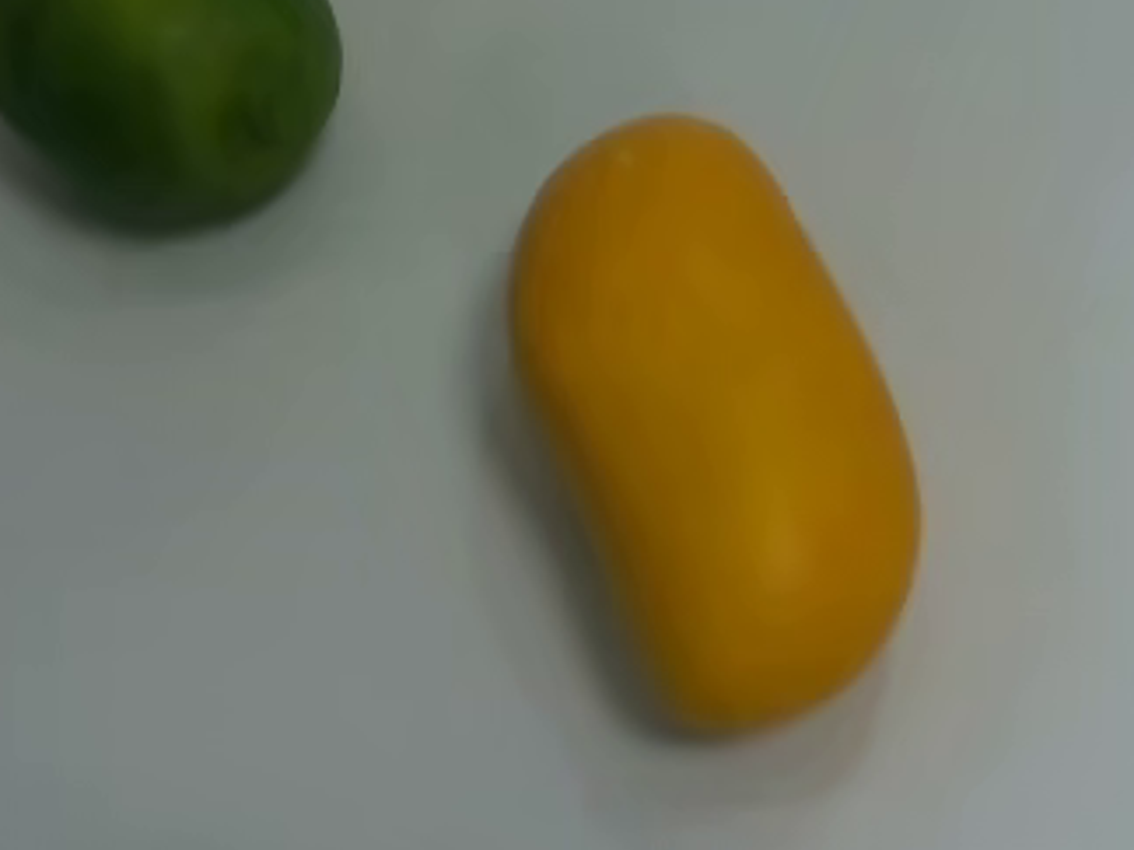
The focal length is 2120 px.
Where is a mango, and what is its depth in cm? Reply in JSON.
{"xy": [712, 418], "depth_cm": 28.8}
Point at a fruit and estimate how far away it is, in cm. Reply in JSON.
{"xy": [152, 47], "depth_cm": 30.6}
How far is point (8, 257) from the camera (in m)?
0.343
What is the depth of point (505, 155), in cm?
35.4
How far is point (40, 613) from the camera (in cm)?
31.7
